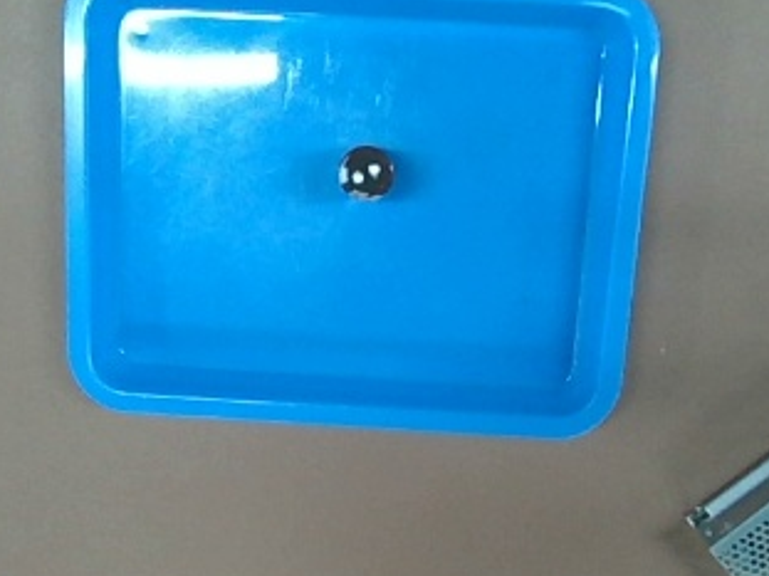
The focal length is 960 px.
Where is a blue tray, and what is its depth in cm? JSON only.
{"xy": [241, 288], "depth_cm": 59.6}
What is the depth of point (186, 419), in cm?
61.6
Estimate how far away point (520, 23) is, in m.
0.553
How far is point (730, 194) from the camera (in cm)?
57.8
